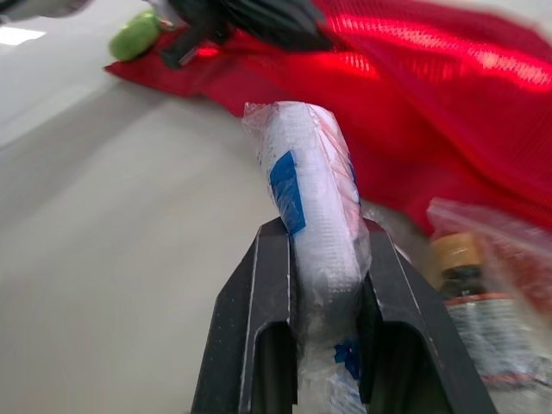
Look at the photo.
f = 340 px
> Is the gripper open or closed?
Closed around an object
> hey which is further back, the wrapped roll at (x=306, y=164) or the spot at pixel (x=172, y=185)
the spot at pixel (x=172, y=185)
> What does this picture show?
A black gripper holds a white roll in clear plastic wrapping above a pale surface, with red fabric and a small bottle in a clear plastic bag nearby.
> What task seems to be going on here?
Picking up or moving a plastic-wrapped item
